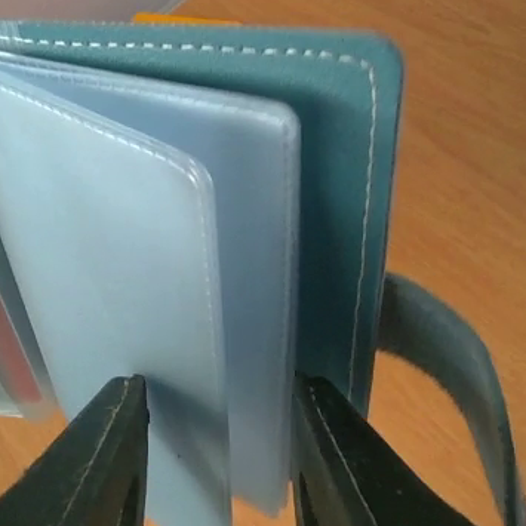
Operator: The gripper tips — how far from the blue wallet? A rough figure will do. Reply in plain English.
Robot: Measured at the fingertips, my distance to the blue wallet is 5 centimeters.
